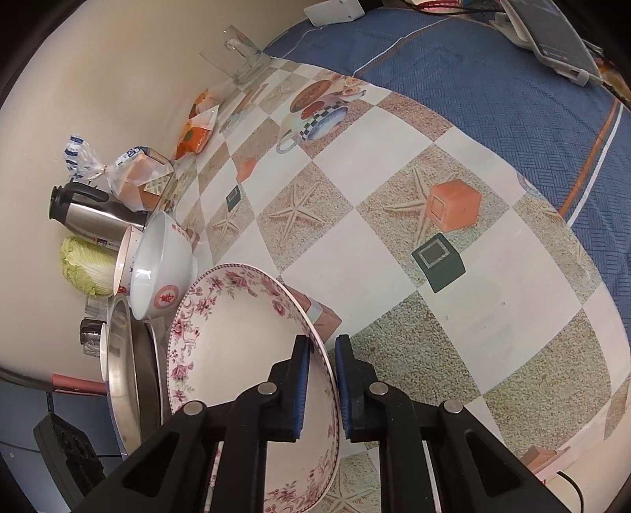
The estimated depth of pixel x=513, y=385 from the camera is 7.5 centimeters.
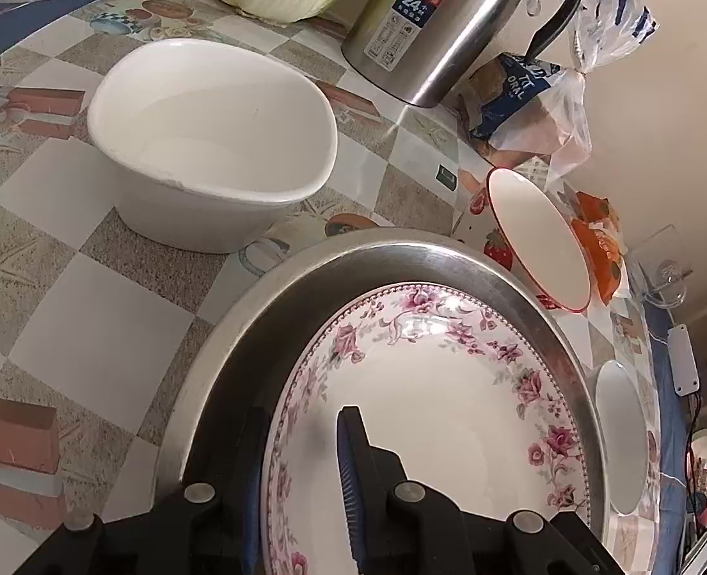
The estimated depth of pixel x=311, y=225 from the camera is 22.8 centimeters.
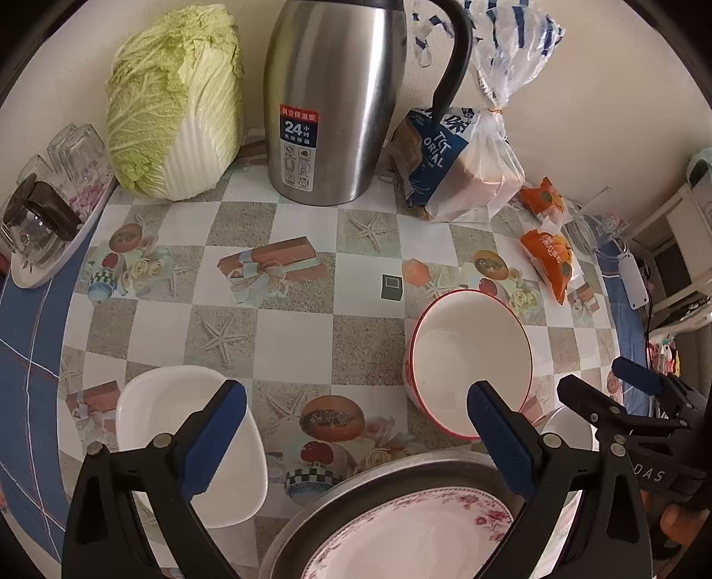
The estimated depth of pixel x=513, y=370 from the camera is 20.2 centimeters.
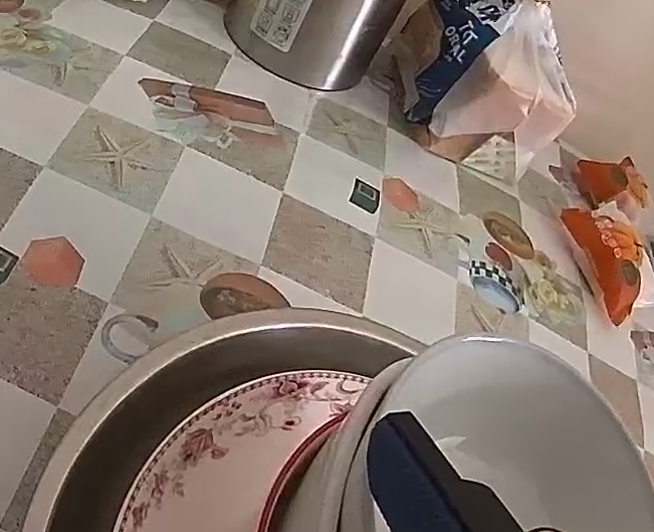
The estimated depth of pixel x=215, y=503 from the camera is 22.6 centimeters.
